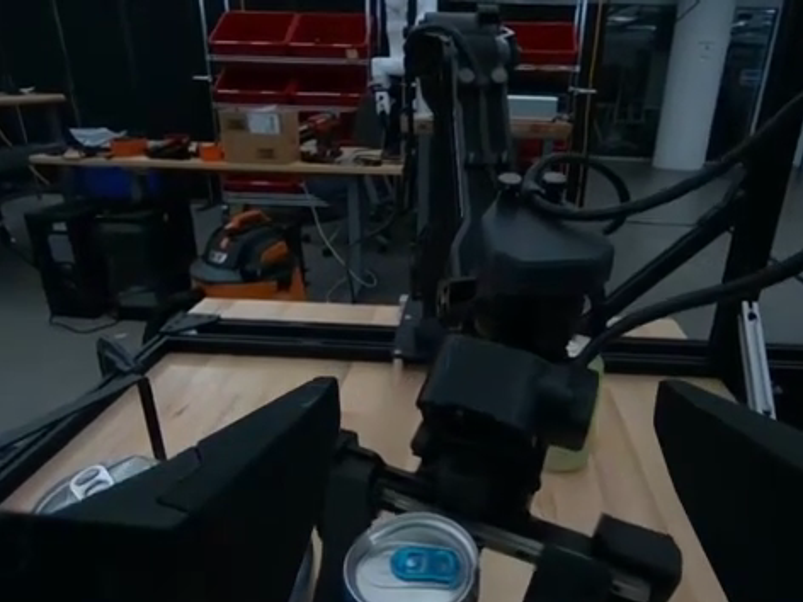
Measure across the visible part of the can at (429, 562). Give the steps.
Physical size ≈ 5.2 cm
Edges: (344, 562), (478, 562)
Size in the image = 478 - 344 = 134 px
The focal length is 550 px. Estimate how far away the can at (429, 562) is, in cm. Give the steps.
Depth = focal length * physical size / size in the image = 550 * 5.2 / 134 = 21.3 cm
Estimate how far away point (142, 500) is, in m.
0.060
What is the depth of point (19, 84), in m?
4.471
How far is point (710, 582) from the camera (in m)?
0.417
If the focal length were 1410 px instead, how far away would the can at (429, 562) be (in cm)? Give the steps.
Depth = focal length * physical size / size in the image = 1410 * 5.2 / 134 = 54.7 cm
